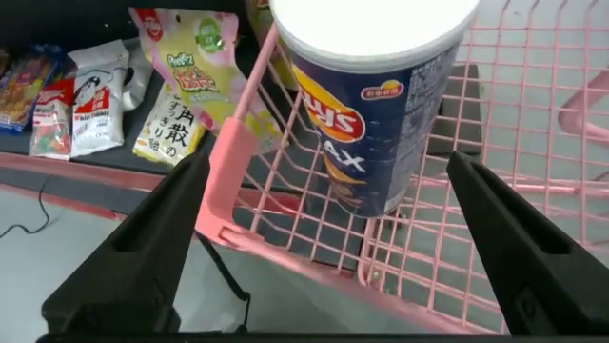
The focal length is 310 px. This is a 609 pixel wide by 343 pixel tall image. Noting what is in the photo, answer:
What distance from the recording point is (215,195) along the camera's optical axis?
19.0 cm

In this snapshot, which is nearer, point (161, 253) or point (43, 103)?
point (161, 253)

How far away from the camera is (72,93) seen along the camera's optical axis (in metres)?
0.63

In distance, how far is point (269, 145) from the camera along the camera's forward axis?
442 mm

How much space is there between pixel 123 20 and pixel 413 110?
0.70m

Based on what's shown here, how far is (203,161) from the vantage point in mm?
114

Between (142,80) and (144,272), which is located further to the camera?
(142,80)

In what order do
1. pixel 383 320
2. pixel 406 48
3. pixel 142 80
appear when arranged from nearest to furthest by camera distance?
pixel 406 48
pixel 142 80
pixel 383 320

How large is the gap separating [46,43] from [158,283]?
0.96 meters

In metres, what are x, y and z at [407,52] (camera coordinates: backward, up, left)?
(-0.088, 0.034, -0.030)

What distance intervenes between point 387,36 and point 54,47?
929 millimetres

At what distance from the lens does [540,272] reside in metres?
0.07

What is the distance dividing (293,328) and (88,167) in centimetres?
64.1

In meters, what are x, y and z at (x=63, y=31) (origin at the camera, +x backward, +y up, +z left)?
(-0.711, 0.320, 0.541)

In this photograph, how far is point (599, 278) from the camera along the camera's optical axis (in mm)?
69

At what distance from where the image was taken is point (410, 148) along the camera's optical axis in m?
0.15

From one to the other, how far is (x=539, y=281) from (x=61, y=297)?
0.345 ft

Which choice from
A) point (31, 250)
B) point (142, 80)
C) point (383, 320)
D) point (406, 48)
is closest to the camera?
point (406, 48)

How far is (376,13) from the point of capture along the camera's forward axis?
9.3 centimetres

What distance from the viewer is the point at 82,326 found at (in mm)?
62

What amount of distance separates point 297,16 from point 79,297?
94mm

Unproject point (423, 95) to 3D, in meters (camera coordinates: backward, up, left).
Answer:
(-0.112, 0.028, -0.044)

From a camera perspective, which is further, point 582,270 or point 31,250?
point 31,250
